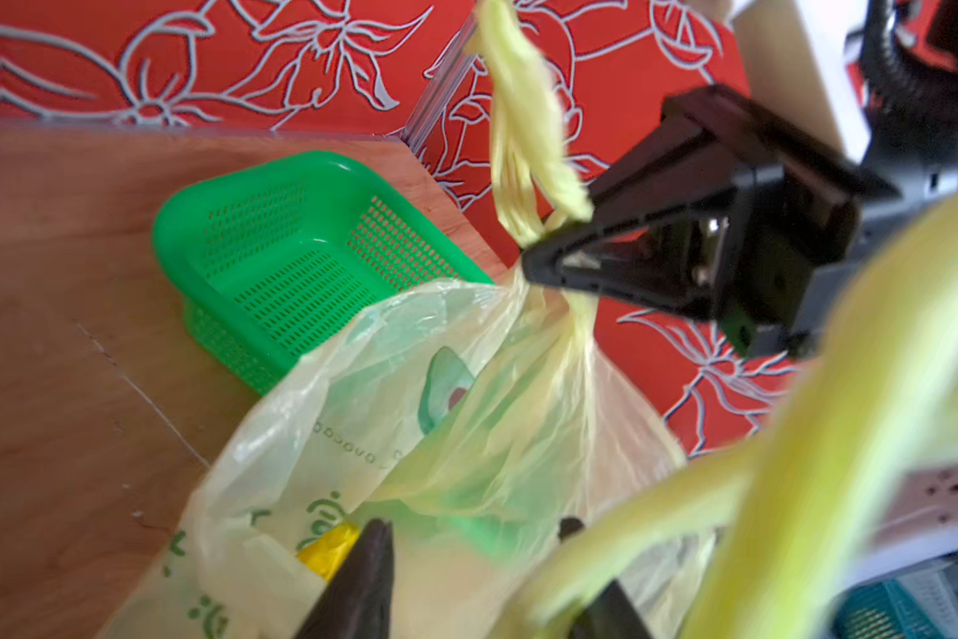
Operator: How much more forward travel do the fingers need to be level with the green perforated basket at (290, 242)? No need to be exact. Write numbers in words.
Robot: thirty-seven centimetres
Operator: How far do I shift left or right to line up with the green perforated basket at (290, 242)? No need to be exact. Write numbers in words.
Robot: left by twenty centimetres
